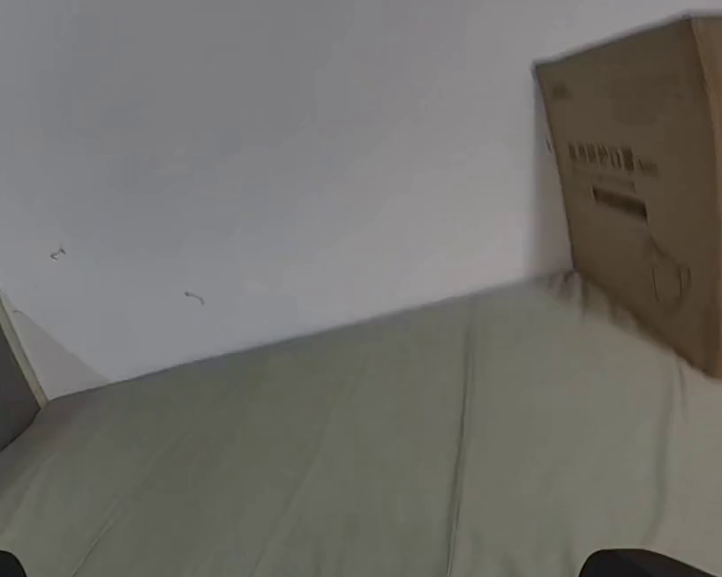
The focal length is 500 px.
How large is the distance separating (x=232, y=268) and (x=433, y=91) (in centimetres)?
63.2

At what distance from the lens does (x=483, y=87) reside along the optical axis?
3.529ft

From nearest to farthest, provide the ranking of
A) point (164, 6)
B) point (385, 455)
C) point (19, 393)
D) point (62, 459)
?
point (385, 455) < point (62, 459) < point (164, 6) < point (19, 393)

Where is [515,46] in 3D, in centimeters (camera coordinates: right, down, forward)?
(36.3, -55.5, 104.5)

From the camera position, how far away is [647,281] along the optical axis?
80.2cm

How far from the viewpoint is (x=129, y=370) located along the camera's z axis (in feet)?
4.149

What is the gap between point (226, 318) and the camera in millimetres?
1224

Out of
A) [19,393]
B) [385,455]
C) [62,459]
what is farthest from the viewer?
[19,393]

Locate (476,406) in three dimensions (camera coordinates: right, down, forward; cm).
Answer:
(17.5, 17.3, 72.5)

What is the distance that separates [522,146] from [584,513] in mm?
870

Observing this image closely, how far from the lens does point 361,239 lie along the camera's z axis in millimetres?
1174

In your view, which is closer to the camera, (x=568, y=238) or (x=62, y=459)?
(x=62, y=459)

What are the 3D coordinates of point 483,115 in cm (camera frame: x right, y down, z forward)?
(28.5, -39.7, 109.5)

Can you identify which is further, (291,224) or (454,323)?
(291,224)

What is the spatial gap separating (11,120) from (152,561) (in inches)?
45.65

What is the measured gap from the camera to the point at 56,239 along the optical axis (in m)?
1.155

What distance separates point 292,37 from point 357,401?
0.797 metres

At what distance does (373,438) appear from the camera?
0.711 m

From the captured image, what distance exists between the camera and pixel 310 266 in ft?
3.908

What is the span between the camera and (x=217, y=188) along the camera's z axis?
113.4 centimetres

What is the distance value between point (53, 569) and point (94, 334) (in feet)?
2.631

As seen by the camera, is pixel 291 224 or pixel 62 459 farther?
pixel 291 224

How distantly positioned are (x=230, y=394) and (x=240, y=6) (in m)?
0.867
